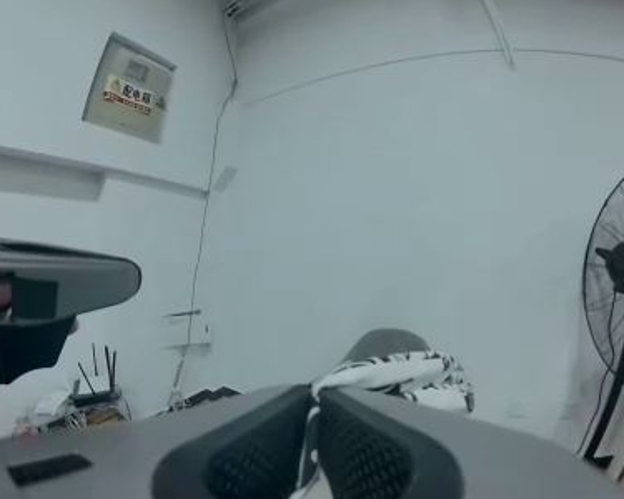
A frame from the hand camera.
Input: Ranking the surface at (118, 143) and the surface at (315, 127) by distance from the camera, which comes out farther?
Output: the surface at (315, 127)
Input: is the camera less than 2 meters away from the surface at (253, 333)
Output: yes
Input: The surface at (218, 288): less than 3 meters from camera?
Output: yes
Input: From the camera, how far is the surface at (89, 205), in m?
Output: 1.07 meters
